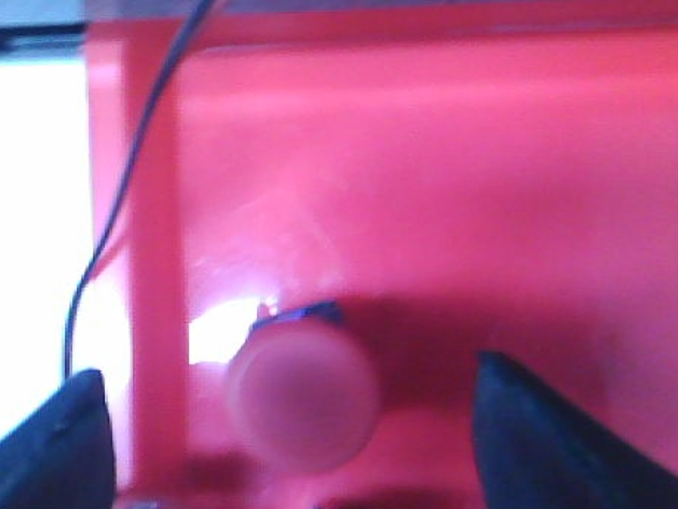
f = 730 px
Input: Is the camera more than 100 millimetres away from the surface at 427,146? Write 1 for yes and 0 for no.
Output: 1
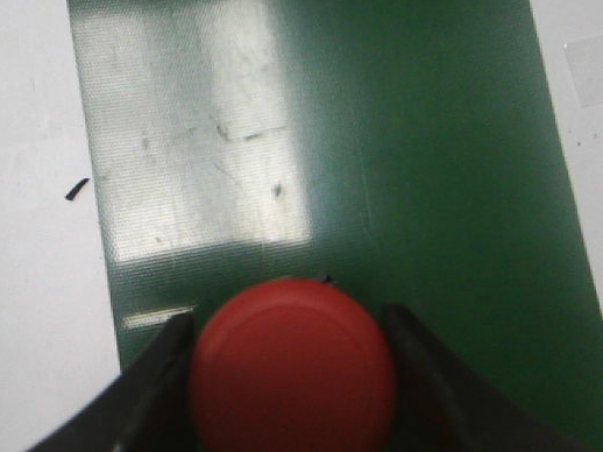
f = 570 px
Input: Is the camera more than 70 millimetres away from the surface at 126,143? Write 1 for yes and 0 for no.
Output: 1
